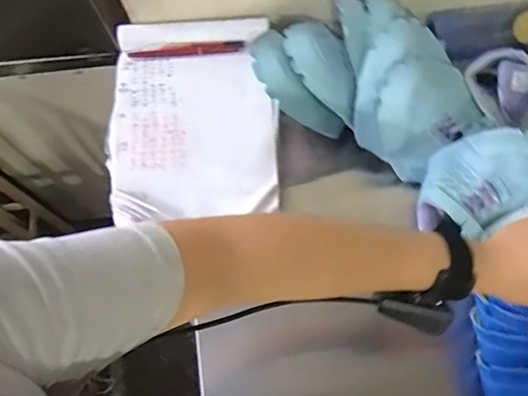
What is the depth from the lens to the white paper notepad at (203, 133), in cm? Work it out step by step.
Opposite edges: (192, 20), (192, 218)
Real size parallel to the image plane ≈ 24.1 cm
Apparent size = 218 - 20 = 198 px
Focal length ≈ 500 px
Distance from the camera = focal length * real size / apparent size = 500 * 24.1 / 198 = 60.9 cm
